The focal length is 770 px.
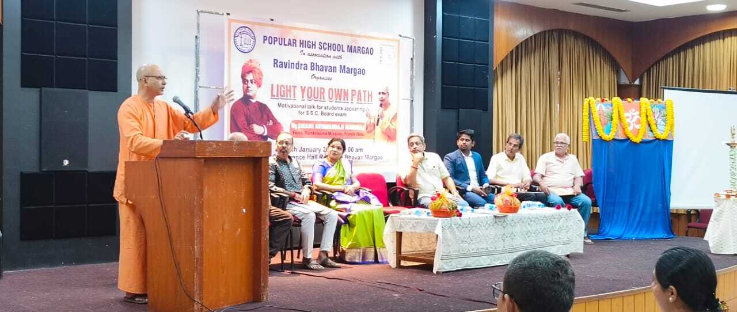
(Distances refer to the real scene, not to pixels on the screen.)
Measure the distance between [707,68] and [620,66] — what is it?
1066 millimetres

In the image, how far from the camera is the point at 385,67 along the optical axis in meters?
7.59

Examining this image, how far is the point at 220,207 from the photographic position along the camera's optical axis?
3.86 m

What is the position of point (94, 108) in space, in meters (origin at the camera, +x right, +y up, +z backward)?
(-2.09, 0.36, -5.86)

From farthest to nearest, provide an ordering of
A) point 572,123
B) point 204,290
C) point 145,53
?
point 572,123 → point 145,53 → point 204,290

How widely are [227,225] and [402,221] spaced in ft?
6.85

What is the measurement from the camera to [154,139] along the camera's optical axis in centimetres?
411

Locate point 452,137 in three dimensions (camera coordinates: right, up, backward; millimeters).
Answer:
(877, 195, -8008)

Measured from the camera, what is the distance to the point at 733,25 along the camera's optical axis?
9234mm

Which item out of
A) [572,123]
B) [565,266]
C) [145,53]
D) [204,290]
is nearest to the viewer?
[565,266]

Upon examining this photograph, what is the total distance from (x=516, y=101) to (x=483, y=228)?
392 centimetres

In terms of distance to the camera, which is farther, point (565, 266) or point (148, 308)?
point (148, 308)

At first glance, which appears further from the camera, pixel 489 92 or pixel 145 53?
pixel 489 92

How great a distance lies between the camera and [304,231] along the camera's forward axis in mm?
5625

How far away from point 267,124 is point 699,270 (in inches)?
200

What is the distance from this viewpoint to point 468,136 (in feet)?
23.7

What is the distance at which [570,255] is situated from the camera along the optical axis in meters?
6.64

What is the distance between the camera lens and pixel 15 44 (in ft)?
18.1

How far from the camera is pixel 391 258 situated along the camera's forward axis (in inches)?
230

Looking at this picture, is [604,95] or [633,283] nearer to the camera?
[633,283]

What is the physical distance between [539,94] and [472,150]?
1990mm

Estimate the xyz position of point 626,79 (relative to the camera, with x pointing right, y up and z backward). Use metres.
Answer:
(3.49, 1.03, -10.40)

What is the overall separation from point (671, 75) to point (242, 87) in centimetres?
604
